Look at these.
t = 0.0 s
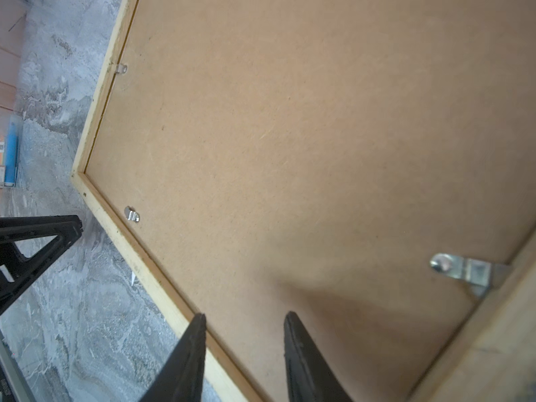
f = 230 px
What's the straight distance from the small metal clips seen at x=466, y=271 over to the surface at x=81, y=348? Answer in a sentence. Between the small metal clips seen at x=466, y=271 and the surface at x=81, y=348, the distance is 34.1 centimeters.
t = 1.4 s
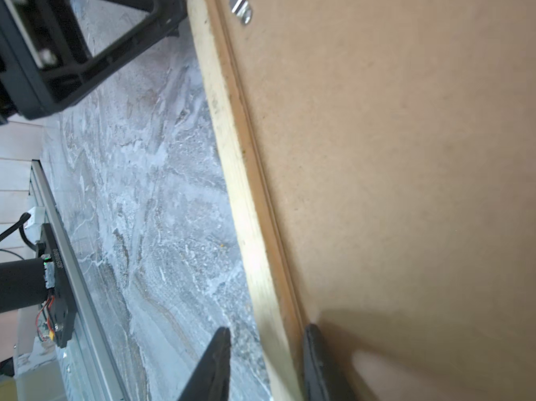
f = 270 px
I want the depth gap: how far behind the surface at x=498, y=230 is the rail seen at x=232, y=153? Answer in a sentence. The depth of the rail seen at x=232, y=153 exceeds that of the surface at x=498, y=230 by 5.8 centimeters.
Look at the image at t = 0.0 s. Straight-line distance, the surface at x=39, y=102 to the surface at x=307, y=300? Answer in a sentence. In the real scene, the surface at x=39, y=102 and the surface at x=307, y=300 are separated by 54.5 centimeters, point to point.
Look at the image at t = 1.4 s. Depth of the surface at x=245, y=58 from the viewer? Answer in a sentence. From where the picture was taken, the surface at x=245, y=58 is about 12.0 centimeters away.
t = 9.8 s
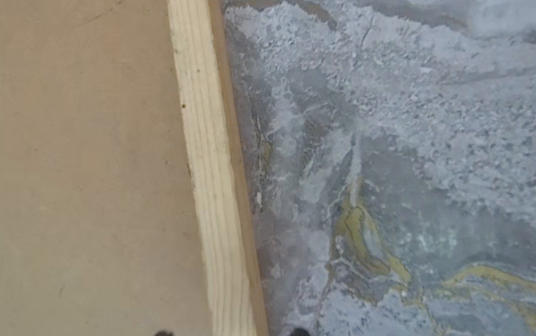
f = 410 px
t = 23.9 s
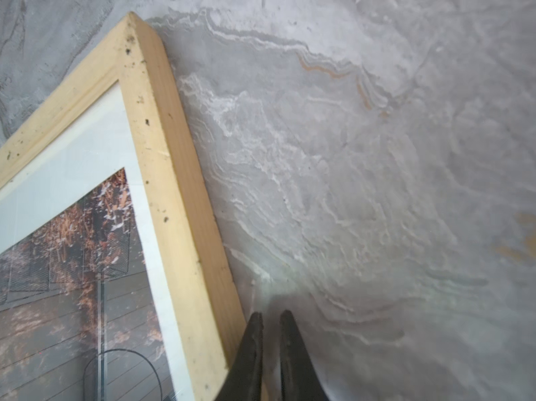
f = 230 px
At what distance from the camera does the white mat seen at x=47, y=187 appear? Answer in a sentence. By my estimate, the white mat seen at x=47, y=187 is 16.6 centimeters from the camera.
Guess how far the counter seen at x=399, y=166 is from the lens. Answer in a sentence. In this image, the depth of the counter seen at x=399, y=166 is roughly 8.3 centimeters.
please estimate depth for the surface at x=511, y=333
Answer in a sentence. The distance between the lens and the surface at x=511, y=333 is 7.0 centimeters.
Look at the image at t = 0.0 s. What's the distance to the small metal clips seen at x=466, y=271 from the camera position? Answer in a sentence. The range from the camera to the small metal clips seen at x=466, y=271 is 8.8 centimeters.
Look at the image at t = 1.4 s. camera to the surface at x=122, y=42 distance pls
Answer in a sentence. The surface at x=122, y=42 lies at roughly 12.5 centimeters from the camera.
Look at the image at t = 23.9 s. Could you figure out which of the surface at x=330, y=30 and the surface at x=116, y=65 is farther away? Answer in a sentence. Seen from the camera, of the surface at x=330, y=30 and the surface at x=116, y=65 the further one is the surface at x=116, y=65.
